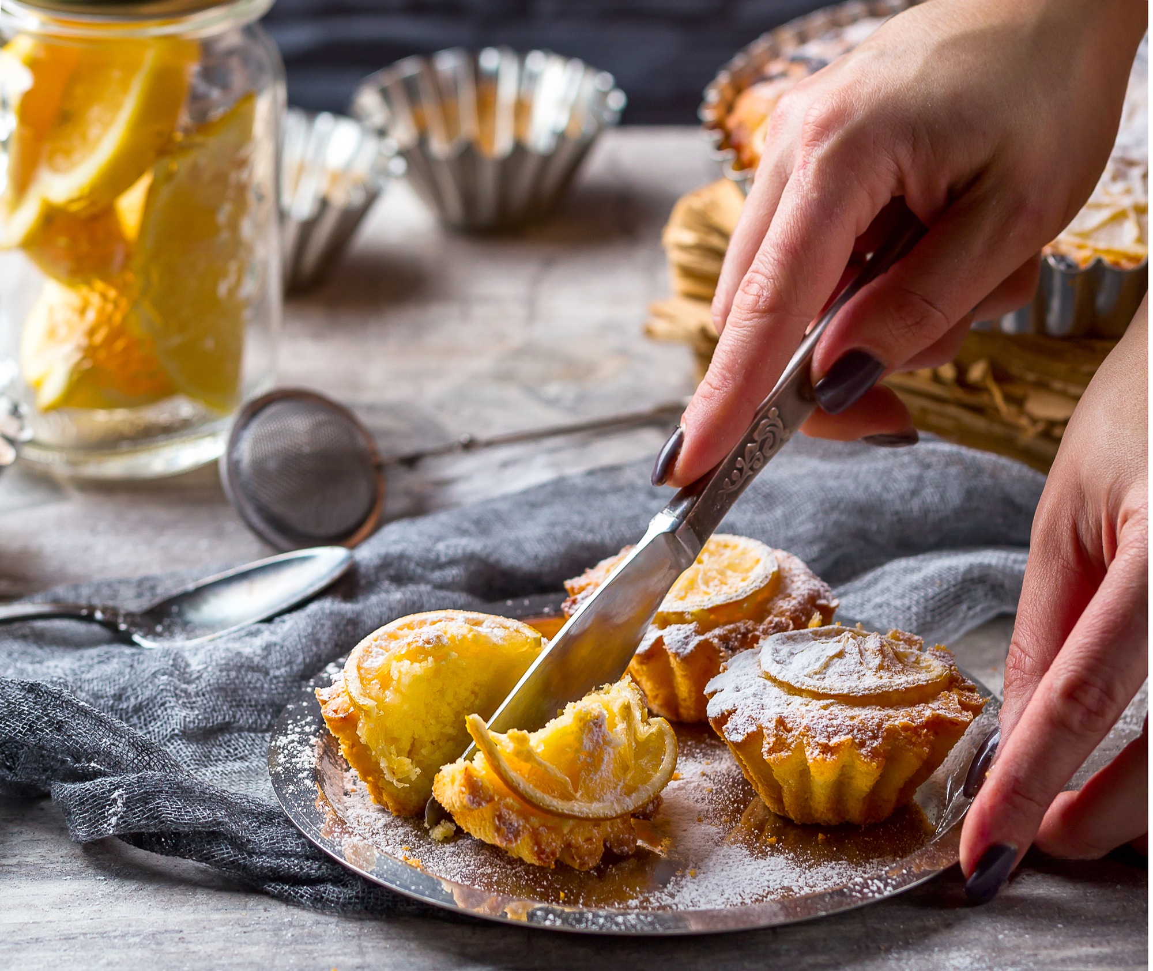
Query: The tarnished silver plate at (672, 864) — real length?
[a] 32.3 cm
[b] 16.6 cm
Result: b
Query: What's the actual width across the lemon cupcake at (840, 721)?
[a] 13.0 cm
[b] 6.7 cm
Result: b
Query: Planning a pinch grasp on the mesh strainer at (341, 464): how wide is it?
[a] 5.1 cm
[b] 7.8 cm
[c] 12.0 cm
Result: a
Query: If you measured the lemon slice in jar at (202, 256) with a tape, what would you get along its longest side?
[a] 9.6 cm
[b] 4.8 cm
Result: a
Query: open gripper how much for the lemon slice in jar at (202, 256)?
[a] 4.0 cm
[b] 1.1 cm
[c] 7.6 cm
[d] 2.1 cm
Result: a
